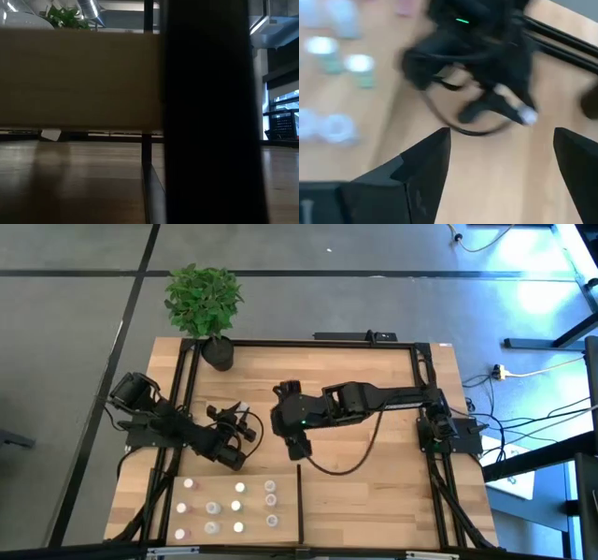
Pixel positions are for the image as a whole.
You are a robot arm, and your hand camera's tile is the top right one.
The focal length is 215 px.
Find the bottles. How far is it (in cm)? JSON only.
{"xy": [322, 50], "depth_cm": 27.8}
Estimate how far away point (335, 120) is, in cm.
25.3
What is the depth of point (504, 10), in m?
0.27
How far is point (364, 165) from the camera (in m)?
0.30
